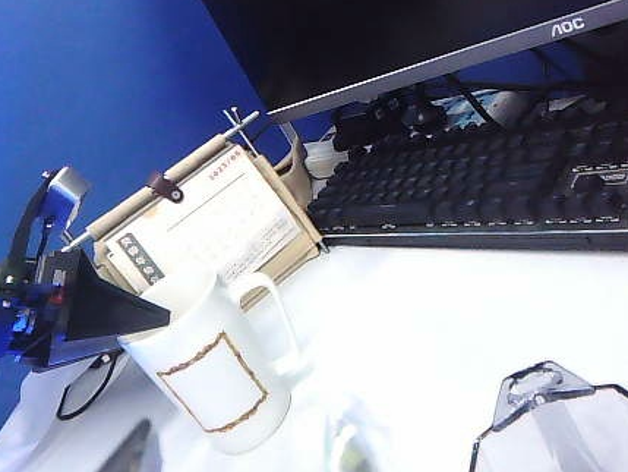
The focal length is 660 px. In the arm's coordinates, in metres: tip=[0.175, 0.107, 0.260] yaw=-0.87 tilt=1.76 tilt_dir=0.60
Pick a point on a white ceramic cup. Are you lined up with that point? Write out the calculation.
White ceramic cup: at (205, 359)
Spot straight below the gripper: below the image
Error right in the image ≈ -0.155 m
Error up in the image ≈ 0.308 m
Image right, in the arm's axes = (cos(yaw), sin(yaw)) = (cos(-0.87), sin(-0.87)) = (0.645, -0.764)
Image up, in the arm's axes = (-sin(yaw), cos(yaw)) = (0.764, 0.645)
Move = error right × image right + error up × image up = -0.155 × (0.645, -0.764) + 0.308 × (0.764, 0.645) = (0.135, 0.317) m
Goal = tip + move = (0.175, 0.107) + (0.135, 0.317) = (0.310, 0.424) m
Length of the move = √(0.135² + 0.317²) = 0.345 m
Lined up (within 0.02 m)? 0.345 ≥ 0.02, so no
